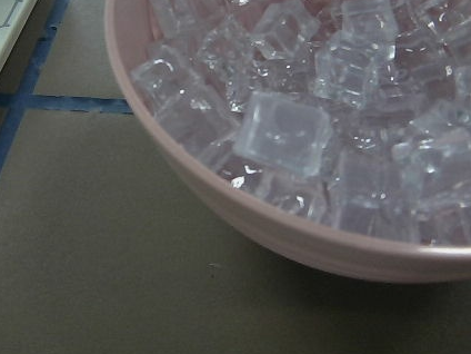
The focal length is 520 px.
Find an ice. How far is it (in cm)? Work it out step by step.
Pixel: (284, 134)
Edges: (244, 119), (322, 146)
Size in pixels = sqrt((322 - 244)**2 + (146 - 119)**2) = 83 px
True size ~ 2.6 cm
Depth = focal length * true size / size in pixels = 520 * 2.6 / 83 = 16.3 cm
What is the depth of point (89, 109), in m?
0.28
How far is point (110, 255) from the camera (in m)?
0.23
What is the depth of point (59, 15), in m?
0.33
